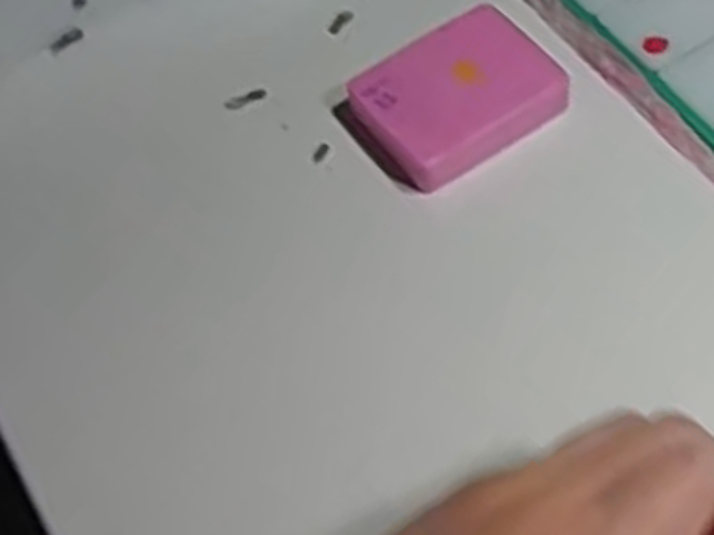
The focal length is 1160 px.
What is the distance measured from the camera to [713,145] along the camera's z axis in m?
0.415

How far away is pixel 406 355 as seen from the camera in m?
0.603

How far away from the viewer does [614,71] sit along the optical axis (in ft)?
1.458

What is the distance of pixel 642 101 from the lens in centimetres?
43.4

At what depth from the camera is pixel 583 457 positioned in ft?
0.968
